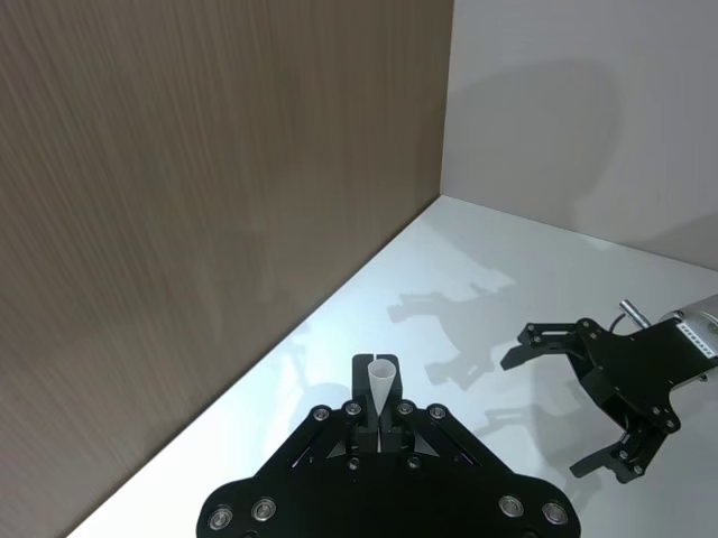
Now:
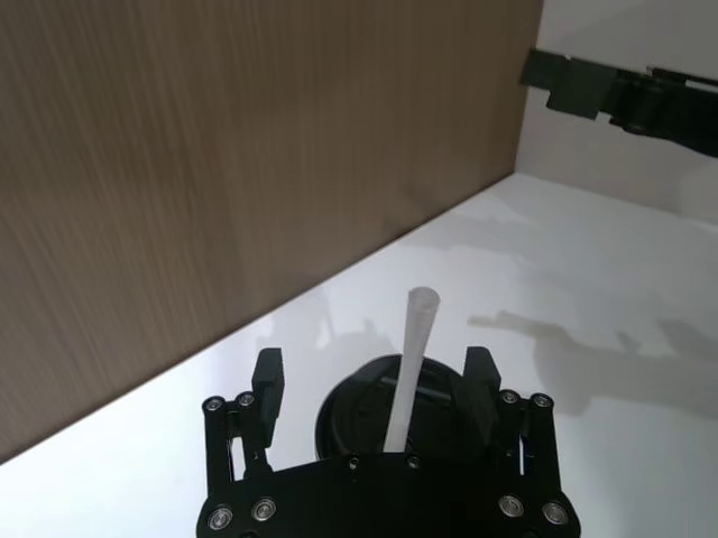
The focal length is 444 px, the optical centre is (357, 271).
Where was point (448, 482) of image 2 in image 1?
on the gripper
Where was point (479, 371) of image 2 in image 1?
on the gripper
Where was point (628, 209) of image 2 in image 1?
[531, 240]
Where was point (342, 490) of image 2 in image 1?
on the gripper
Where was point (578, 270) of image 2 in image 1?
[491, 308]
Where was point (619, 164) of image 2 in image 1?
[524, 194]
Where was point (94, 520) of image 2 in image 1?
out of view
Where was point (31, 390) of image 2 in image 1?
[67, 490]
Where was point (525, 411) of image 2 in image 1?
on the gripper
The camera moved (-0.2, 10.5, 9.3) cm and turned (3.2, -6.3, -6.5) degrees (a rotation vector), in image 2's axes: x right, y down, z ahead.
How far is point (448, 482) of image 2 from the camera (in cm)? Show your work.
Same point in image 1: it moves with the camera, so can't triangulate
Depth by eye ≈ 12.3 cm
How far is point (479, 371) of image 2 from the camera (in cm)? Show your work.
Same point in image 1: it moves with the camera, so can't triangulate
Depth by eye ≈ 16.8 cm
